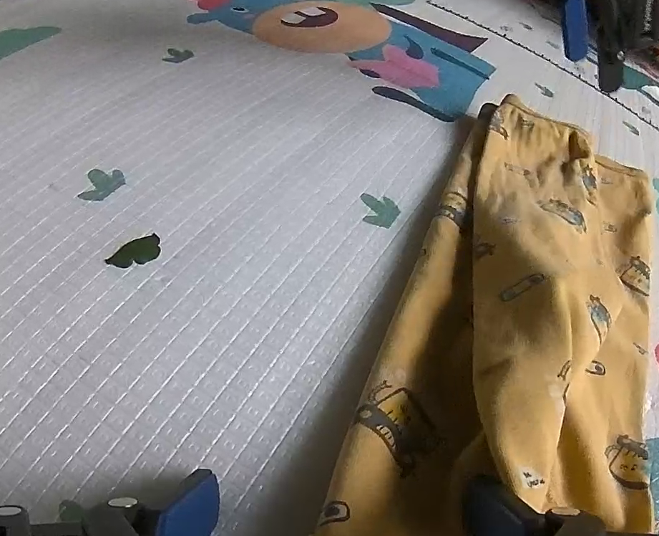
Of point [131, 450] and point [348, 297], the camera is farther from point [348, 297].
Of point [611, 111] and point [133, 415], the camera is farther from point [611, 111].
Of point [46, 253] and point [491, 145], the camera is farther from point [491, 145].
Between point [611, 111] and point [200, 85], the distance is 0.43 m.
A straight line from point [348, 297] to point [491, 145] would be 0.15 m long.
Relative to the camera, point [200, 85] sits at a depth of 0.31 m.
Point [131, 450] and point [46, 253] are 0.10 m apart.
